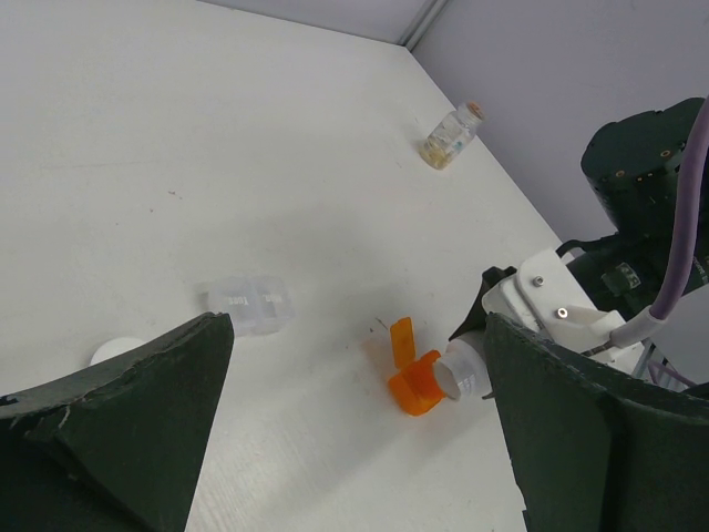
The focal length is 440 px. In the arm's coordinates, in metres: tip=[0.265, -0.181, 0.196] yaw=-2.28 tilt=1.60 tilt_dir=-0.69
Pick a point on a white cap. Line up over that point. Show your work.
White cap: at (461, 376)
Where the gripper would land: (205, 464)
Offset right in the picture ≈ 0.161 m
Offset up in the picture ≈ 0.078 m
Picture right, in the arm's axes = (cos(yaw), sin(yaw)) = (cos(-2.28), sin(-2.28)) = (-0.651, -0.759)
Picture up, in the arm's axes = (-sin(yaw), cos(yaw)) = (0.759, -0.651)
Move = offset right × picture right + offset up × picture up = 0.161 × (-0.651, -0.759) + 0.078 × (0.759, -0.651) = (-0.046, -0.173) m
Goal = tip + move = (0.265, -0.181) + (-0.046, -0.173) = (0.219, -0.354) m
Distance to move = √((-0.046)² + (-0.173)²) = 0.179 m
Lined up before moving (within 0.02 m)? 0.179 ≥ 0.02, so no
